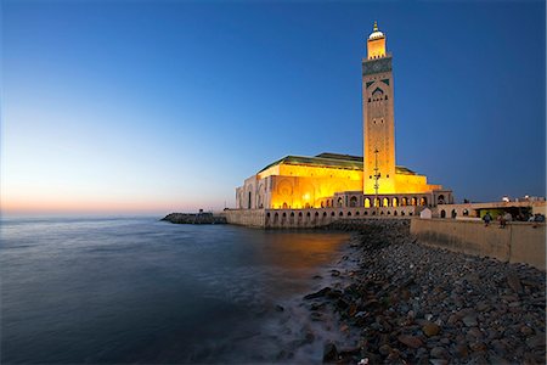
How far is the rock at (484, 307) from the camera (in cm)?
674.8
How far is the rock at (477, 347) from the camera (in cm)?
543.0
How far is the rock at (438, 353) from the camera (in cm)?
554.3
